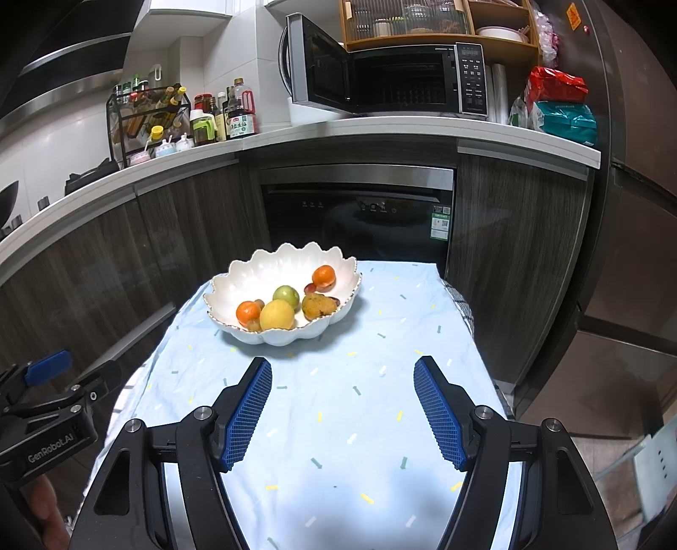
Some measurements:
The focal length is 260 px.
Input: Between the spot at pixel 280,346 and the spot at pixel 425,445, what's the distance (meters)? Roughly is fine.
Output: 0.26 meters.
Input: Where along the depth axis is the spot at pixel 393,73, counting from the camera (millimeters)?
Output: 588 millimeters.
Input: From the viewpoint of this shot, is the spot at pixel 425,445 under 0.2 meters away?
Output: No.
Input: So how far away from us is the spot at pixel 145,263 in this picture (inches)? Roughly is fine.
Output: 21 inches.
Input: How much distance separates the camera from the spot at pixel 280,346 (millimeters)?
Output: 403 millimeters.
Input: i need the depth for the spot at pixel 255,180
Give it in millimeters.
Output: 763 millimeters.
